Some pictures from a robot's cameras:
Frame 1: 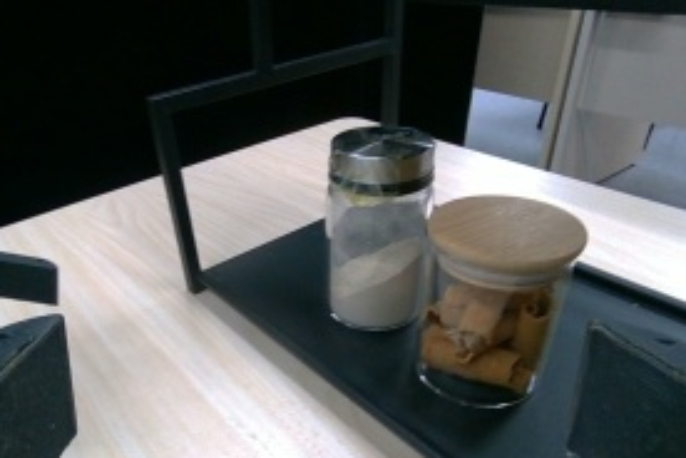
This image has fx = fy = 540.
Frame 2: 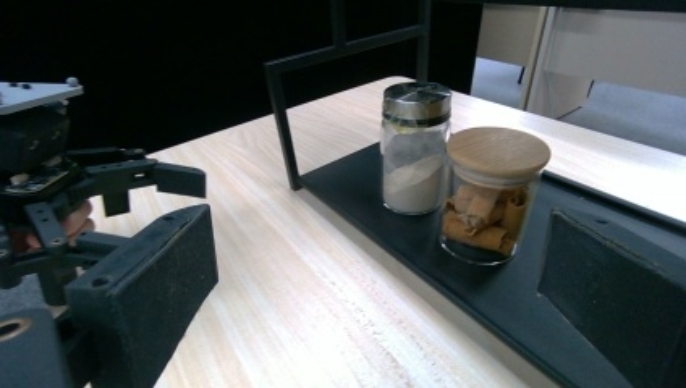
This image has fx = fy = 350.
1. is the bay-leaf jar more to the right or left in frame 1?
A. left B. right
B
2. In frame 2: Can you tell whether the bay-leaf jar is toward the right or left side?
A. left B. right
B
